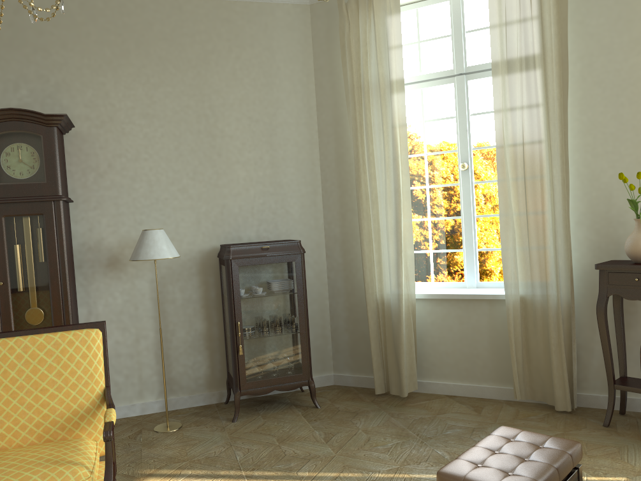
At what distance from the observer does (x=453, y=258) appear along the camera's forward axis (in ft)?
16.4

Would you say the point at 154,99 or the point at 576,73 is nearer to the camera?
the point at 576,73

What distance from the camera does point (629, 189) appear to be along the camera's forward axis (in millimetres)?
4067

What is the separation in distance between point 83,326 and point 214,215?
215cm

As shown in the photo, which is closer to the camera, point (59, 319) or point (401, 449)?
point (401, 449)

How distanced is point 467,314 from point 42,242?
3324 millimetres

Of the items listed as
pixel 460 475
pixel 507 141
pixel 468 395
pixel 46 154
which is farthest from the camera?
pixel 468 395

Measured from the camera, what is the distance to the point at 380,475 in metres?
3.37

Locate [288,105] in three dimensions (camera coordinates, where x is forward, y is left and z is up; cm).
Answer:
(510, 29, 121)

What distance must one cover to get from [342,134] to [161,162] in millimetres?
1598

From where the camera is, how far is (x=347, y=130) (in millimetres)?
5048

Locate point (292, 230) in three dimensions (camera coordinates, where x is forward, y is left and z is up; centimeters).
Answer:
(513, 25, 9)

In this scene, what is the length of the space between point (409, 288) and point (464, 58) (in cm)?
201

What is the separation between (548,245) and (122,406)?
11.9 feet

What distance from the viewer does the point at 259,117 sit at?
502 cm

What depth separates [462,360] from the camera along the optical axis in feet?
15.4

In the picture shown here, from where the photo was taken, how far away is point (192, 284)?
487cm

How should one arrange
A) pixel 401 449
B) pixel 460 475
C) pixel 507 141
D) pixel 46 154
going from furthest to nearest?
pixel 507 141 → pixel 46 154 → pixel 401 449 → pixel 460 475

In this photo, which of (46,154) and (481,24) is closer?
(46,154)

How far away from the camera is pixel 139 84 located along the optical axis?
4711mm

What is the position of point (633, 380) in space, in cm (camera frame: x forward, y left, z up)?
(392, -216, -97)

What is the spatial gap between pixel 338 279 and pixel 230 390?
4.48 feet

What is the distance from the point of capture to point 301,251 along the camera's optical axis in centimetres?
458
